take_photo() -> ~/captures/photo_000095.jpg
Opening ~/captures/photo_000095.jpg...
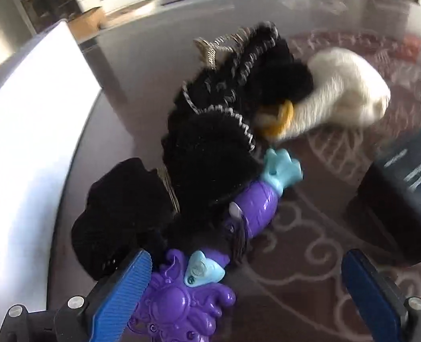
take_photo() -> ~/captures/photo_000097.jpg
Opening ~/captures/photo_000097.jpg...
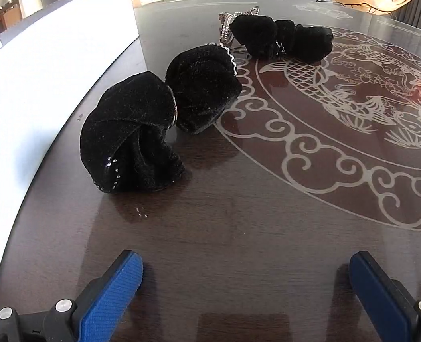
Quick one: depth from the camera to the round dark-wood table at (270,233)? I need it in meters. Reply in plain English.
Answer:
It's roughly 0.120 metres from the lens.
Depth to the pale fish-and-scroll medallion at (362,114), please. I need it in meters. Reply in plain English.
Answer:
I'd say 0.169 metres.
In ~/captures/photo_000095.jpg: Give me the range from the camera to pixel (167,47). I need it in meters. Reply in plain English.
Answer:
Close to 0.310 metres.
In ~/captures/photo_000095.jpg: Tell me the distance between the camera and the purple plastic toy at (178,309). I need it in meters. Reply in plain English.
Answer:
Maybe 0.102 metres.
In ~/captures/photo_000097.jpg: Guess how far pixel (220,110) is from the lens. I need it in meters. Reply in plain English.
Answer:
Depth: 0.155 metres.
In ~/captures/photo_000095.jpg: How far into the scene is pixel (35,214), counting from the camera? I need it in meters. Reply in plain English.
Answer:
Maybe 0.159 metres.
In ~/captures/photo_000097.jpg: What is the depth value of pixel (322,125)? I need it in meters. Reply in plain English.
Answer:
Around 0.163 metres.
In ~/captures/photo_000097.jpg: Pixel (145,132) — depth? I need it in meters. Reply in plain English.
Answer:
0.129 metres.
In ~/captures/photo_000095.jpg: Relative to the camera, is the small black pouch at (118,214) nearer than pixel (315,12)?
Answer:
yes
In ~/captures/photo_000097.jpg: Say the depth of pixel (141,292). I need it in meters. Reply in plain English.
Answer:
Its depth is about 0.108 metres.
